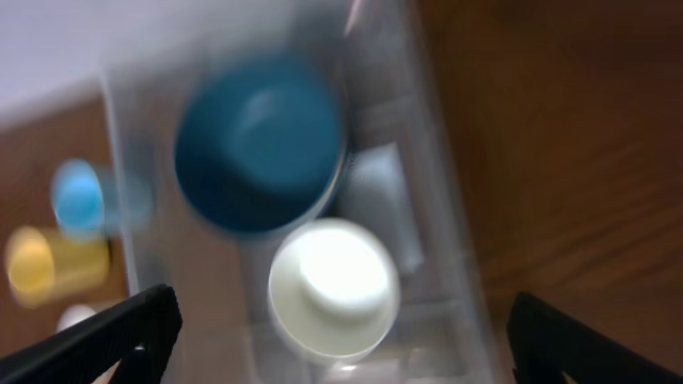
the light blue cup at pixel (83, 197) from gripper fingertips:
428 millimeters
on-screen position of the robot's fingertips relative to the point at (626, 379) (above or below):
above
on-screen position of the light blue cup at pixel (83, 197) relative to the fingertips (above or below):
above
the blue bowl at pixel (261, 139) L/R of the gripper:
left
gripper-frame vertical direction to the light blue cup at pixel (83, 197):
down
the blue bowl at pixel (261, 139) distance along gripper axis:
281 millimeters
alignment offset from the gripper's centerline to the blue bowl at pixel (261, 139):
left 82 millimeters, then down 31 millimeters
